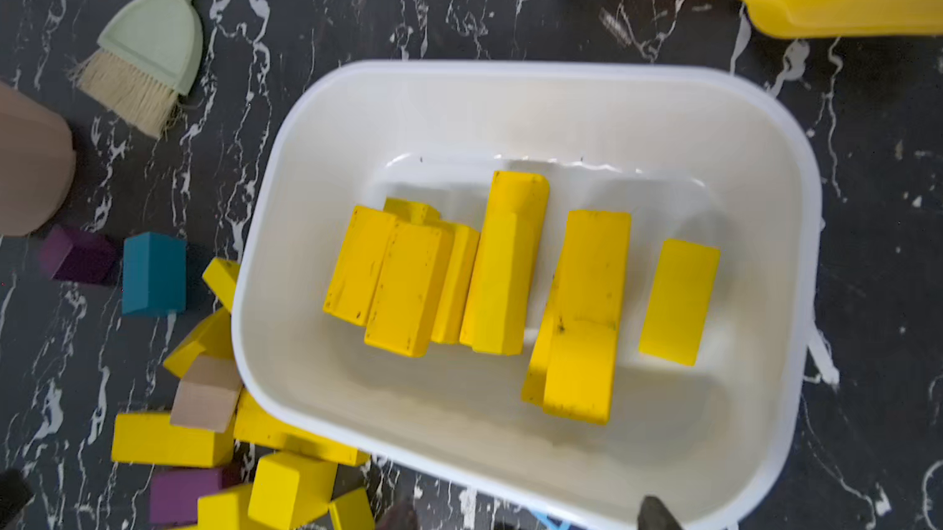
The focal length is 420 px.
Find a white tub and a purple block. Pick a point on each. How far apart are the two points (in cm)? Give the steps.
White tub: pixel (677, 147), depth: about 19.9 cm
Purple block: pixel (79, 256), depth: about 30.5 cm
Gap in the image plane: about 40.0 cm
Depth gap = 30.5 - 19.9 = 10.6 cm
Total distance = sqrt(gap in the image plane^2 + depth gap^2) = sqrt(40.0^2 + 10.6^2) = 41.4 cm
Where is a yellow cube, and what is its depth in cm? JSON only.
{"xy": [369, 230], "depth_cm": 23.0}
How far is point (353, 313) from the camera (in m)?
0.225
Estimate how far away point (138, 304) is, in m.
0.280
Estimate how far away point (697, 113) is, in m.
0.174
